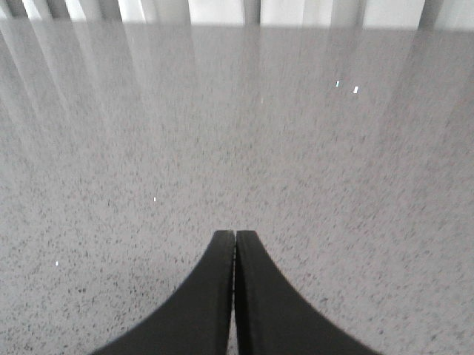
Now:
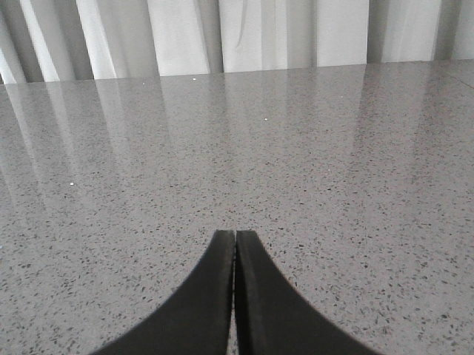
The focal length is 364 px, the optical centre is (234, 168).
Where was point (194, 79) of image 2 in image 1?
[227, 30]
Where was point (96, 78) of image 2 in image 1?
[124, 19]
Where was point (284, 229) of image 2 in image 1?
[310, 272]
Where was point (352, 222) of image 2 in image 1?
[374, 271]
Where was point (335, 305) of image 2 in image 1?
out of view
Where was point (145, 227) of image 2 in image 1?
[183, 251]
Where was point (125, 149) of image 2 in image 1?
[160, 138]
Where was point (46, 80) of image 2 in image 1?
[72, 17]
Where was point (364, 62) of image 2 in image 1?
[414, 27]
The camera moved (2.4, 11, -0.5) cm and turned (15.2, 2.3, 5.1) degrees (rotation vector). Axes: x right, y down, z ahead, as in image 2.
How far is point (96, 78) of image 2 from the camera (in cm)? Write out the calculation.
Match in image 1: (124, 19)
Lens distortion: small
Corrected for the turn = (124, 19) rotated by (-15.2, -2.3, -5.1) degrees = (107, 132)
Disparity in y = 132 - 78 = 54 px
Pixels from centre = 132 - 168 = -36 px
Depth = (focal length · move down - pixels from centre · move ahead) / disparity = (364 · 11 - (-36) · (-0.5)) / 54 = (4004 - 18) / 54 = 3986 / 54 = 73.8 cm
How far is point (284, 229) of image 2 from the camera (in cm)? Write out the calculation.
Match in image 1: (310, 272)
Lens distortion: small
Corrected for the turn = (310, 272) rotated by (-15.2, -2.3, -5.1) degrees = (317, 379)
Disparity in y = 379 - 229 = 150 px
Pixels from centre = 379 - 168 = 211 px
Depth = (focal length · move down - pixels from centre · move ahead) / disparity = (364 · 11 - 211 · (-0.5)) / 150 = (4004 - (-105.5)) / 150 = 4109.5 / 150 = 27.4 cm
